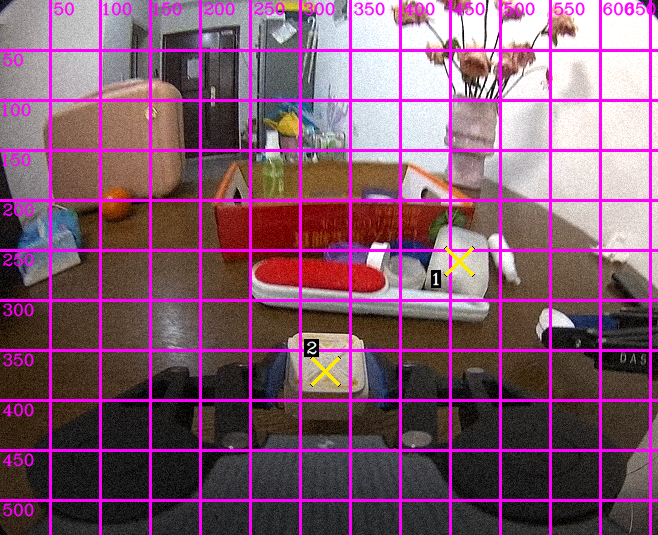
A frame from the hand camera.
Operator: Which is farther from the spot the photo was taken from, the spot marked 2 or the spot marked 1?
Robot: the spot marked 1
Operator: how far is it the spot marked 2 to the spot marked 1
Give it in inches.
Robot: about 8.7 in
